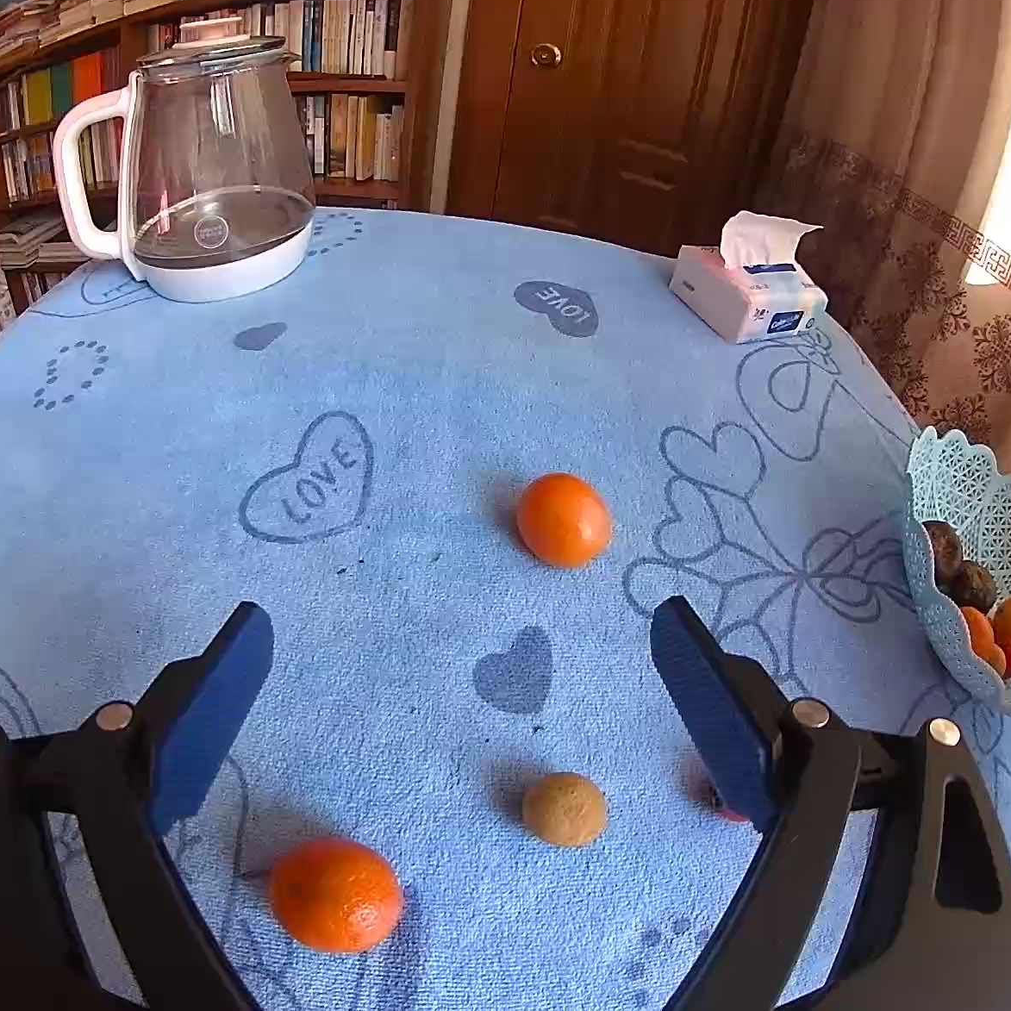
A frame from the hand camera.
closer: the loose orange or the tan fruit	The tan fruit
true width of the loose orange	42 millimetres
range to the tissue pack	353 millimetres
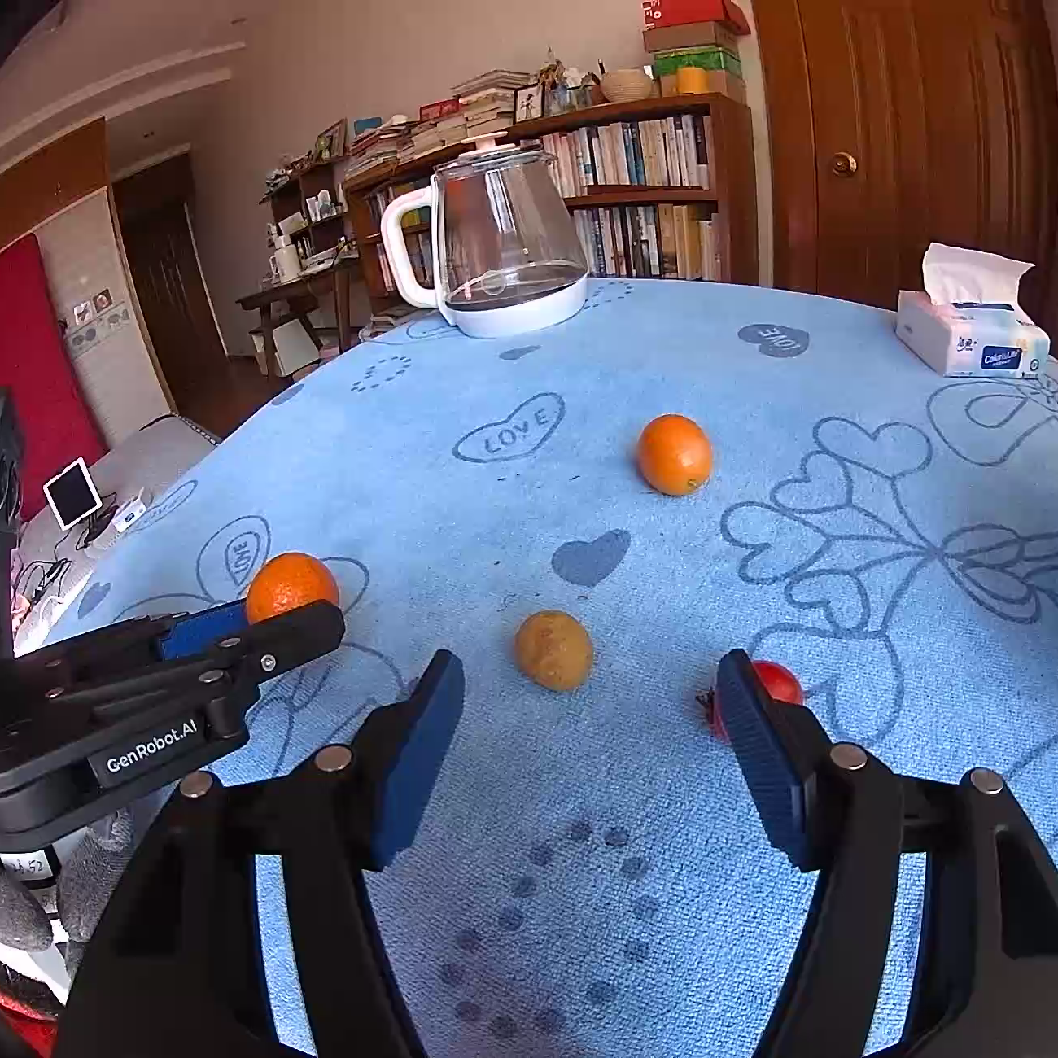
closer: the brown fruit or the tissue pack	The brown fruit
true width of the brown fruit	29 millimetres
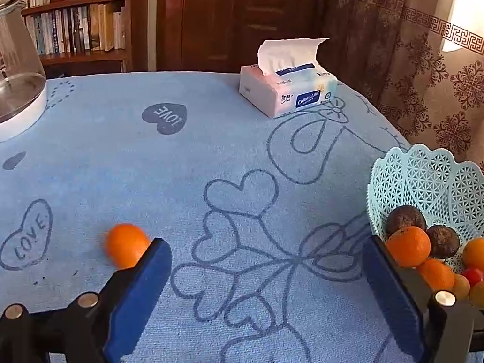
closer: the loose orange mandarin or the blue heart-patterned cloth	The loose orange mandarin
